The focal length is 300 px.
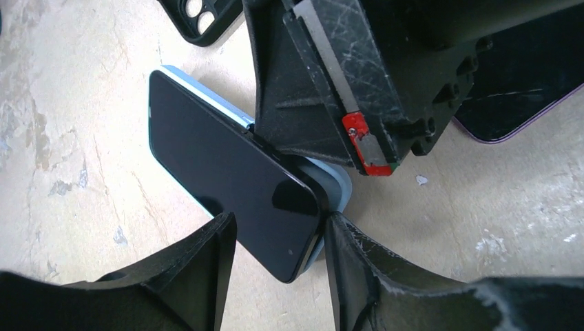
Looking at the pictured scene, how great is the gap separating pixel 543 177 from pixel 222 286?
15.1 cm

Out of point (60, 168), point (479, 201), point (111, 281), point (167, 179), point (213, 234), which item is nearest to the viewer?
point (111, 281)

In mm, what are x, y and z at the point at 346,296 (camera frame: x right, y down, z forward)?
(17, 43, 100)

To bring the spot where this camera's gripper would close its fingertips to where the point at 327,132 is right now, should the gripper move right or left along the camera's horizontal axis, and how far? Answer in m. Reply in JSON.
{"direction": "right", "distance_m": 0.019}

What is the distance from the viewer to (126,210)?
0.835 feet

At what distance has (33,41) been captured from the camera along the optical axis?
11.50 inches

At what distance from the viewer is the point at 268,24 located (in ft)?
0.332

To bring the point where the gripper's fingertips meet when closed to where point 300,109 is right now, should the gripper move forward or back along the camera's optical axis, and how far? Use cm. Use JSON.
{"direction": "back", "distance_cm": 3.2}

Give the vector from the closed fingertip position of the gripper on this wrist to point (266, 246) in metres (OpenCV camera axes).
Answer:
(-0.008, 0.018, 0.014)

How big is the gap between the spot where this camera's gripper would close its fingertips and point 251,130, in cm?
4.8

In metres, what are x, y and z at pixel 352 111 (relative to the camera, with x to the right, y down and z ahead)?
(0.014, -0.015, 0.076)

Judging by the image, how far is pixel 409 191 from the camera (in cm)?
16.0

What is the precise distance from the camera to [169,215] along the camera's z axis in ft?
0.767

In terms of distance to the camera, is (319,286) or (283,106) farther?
(319,286)

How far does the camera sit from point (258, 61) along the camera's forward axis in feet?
0.369

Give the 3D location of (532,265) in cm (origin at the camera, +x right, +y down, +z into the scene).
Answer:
(11.2, 4.6, 13.9)

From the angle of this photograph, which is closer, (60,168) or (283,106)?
(283,106)

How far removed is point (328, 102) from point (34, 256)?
40.2 cm

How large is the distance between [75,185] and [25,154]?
0.090 meters

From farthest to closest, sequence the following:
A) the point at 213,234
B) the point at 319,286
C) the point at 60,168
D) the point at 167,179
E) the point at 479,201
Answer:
1. the point at 60,168
2. the point at 167,179
3. the point at 319,286
4. the point at 479,201
5. the point at 213,234

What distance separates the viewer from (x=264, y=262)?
0.167 metres

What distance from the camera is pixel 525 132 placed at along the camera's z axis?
0.137 m

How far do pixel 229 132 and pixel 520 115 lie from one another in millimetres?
138

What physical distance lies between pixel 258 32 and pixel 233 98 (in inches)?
4.05

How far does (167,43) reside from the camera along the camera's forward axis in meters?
0.221

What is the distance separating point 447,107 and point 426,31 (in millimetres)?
30
